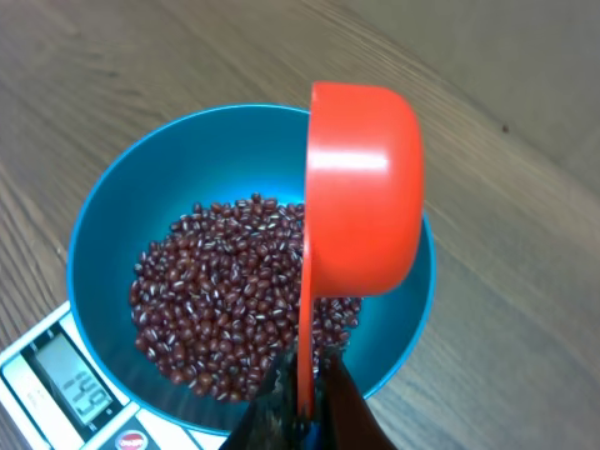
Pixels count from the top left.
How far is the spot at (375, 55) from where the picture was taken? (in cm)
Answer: 42.3 cm
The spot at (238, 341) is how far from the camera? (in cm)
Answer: 20.8 cm
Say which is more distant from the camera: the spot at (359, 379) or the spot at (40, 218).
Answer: the spot at (40, 218)
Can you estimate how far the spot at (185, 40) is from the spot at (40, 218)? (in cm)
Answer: 22.0 cm
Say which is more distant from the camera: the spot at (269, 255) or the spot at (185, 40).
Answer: the spot at (185, 40)
